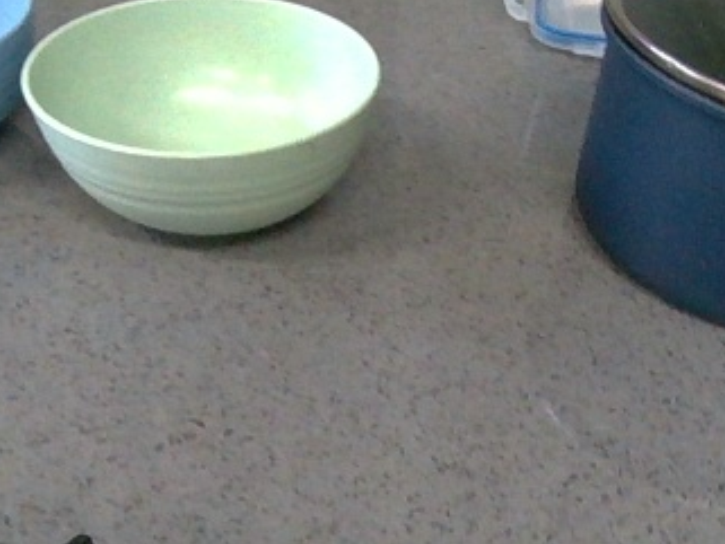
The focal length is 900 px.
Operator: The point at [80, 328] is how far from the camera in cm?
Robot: around 30.4 cm
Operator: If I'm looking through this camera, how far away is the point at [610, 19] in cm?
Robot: around 31.2 cm
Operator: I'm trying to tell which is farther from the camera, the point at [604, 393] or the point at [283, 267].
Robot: the point at [283, 267]
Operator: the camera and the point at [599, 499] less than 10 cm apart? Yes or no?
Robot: no
